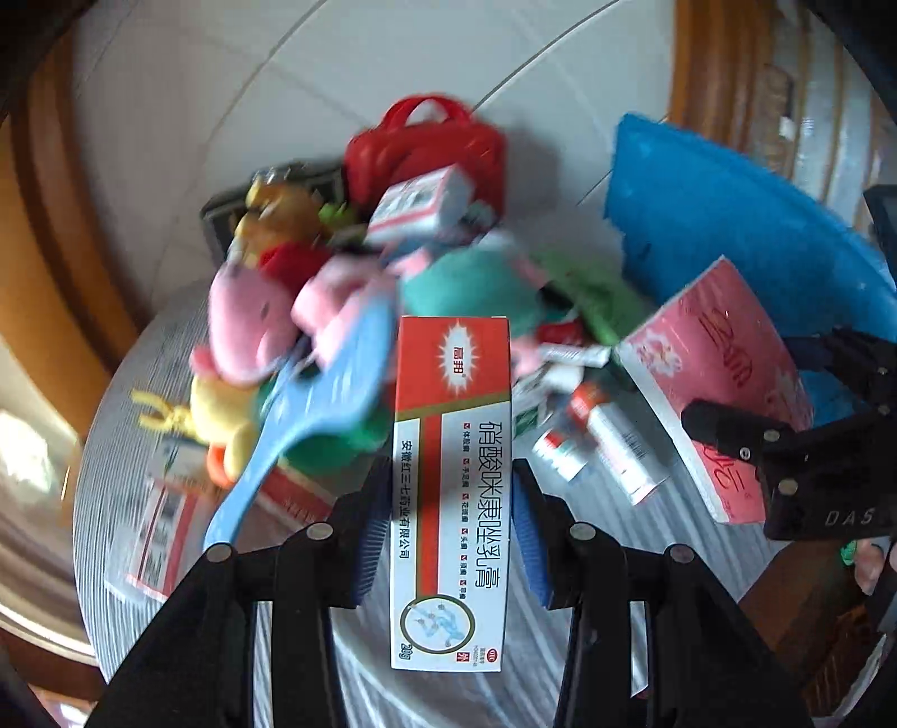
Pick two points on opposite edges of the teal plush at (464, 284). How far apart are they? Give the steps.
True size ~ 9.3 cm
Opposite edges: (417, 274), (541, 302)
Size in the image = sqrt((541 - 417)**2 + (302 - 274)**2) = 127 px
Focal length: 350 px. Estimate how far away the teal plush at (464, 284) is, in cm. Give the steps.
Distance = focal length * true size / size in the image = 350 * 9.3 / 127 = 25.6 cm
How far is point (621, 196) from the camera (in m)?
0.451
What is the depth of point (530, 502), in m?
0.091
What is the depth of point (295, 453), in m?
0.255
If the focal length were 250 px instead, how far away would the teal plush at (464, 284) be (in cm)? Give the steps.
Distance = focal length * true size / size in the image = 250 * 9.3 / 127 = 18.3 cm
